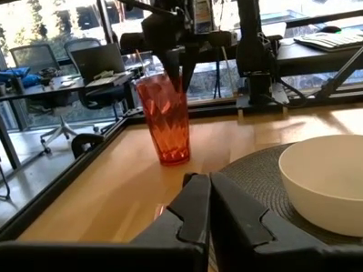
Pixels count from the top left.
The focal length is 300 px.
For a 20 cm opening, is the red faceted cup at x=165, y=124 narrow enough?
yes
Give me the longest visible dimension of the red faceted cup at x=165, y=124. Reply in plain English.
It's about 16.4 cm long.
